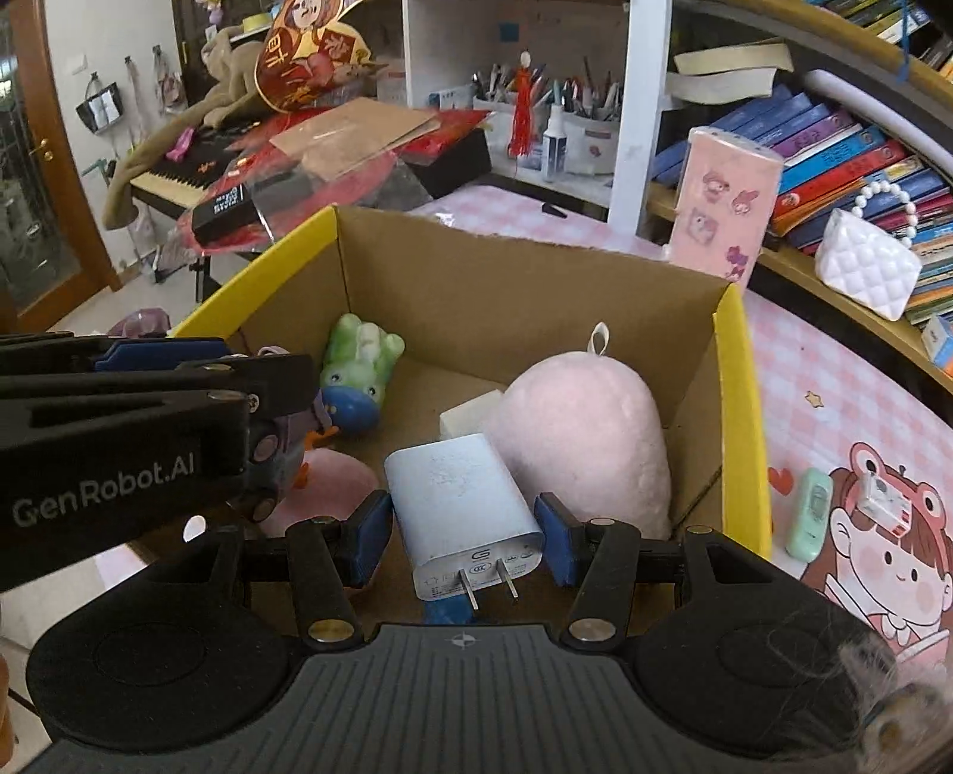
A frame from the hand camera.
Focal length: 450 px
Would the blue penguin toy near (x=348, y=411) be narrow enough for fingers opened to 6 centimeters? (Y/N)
Y

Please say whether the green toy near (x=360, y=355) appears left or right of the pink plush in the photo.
left

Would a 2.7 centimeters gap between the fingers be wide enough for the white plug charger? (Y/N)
N

